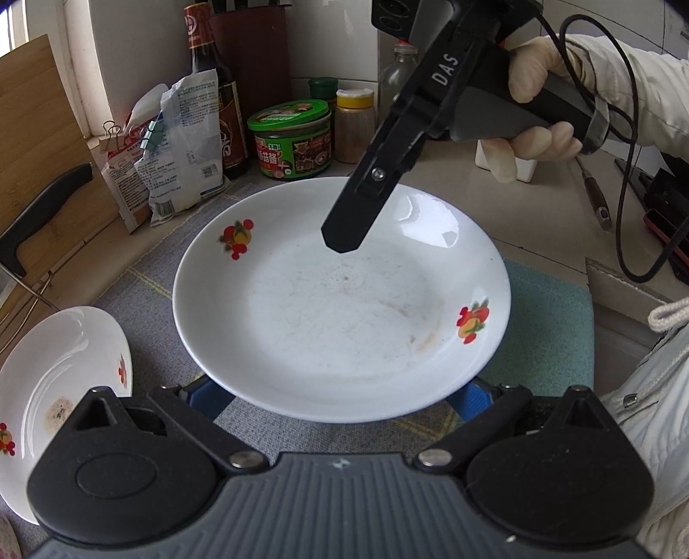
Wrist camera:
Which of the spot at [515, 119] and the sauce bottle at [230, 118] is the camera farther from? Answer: the sauce bottle at [230, 118]
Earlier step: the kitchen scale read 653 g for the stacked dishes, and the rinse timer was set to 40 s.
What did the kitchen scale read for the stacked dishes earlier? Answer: 653 g
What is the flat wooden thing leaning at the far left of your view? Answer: It looks like a wooden cutting board.
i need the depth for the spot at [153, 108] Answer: 29.5 centimetres
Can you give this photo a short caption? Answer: Gripper holding a dish over a kitchen counter
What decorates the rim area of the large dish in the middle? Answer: Small red and yellow fruit motifs
